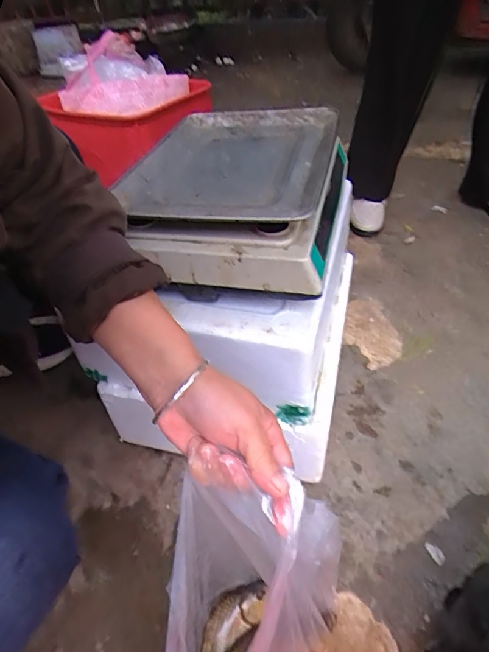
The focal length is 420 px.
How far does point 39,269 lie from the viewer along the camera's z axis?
1.111 feet

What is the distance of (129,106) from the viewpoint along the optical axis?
86.5 cm

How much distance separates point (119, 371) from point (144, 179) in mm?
251

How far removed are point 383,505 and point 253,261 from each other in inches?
14.98

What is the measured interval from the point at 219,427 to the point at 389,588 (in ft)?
1.183

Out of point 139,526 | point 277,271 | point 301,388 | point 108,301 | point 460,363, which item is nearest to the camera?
point 108,301

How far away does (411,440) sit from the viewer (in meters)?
0.636

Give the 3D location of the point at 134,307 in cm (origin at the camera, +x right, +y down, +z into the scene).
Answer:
(-8.5, -1.5, 32.8)

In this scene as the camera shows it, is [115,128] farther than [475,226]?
No

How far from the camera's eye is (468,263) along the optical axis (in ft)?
2.963

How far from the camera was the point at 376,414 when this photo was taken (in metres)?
0.668

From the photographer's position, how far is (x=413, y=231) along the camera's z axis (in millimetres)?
1024

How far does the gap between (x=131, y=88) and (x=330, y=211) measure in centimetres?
60.8

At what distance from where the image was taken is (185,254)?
1.429 ft

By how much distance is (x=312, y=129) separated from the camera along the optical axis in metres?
0.589

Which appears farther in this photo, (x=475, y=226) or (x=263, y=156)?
(x=475, y=226)

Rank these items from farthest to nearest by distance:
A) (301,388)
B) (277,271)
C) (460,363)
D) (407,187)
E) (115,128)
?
(407,187) > (115,128) > (460,363) > (301,388) > (277,271)

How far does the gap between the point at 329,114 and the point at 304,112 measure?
5.0 cm

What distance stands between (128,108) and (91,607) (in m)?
0.859

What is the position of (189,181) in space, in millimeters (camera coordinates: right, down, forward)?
(-65, -170, 495)

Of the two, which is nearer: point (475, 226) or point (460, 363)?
point (460, 363)

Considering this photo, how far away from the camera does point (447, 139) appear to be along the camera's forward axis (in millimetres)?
1344

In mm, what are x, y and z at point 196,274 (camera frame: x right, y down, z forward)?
(-51, -55, 447)
